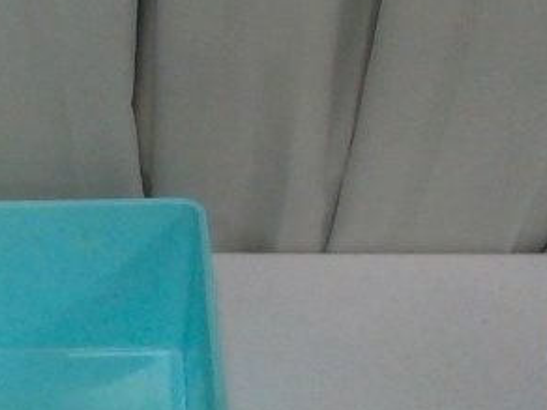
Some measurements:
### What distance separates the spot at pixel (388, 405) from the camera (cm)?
43.0

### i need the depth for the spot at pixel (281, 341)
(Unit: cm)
45.9

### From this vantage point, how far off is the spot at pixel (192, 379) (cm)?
39.3

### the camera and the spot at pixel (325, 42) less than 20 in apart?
Yes.

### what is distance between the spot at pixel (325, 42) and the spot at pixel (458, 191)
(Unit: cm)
14.4

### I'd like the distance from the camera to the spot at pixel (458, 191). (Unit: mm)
508

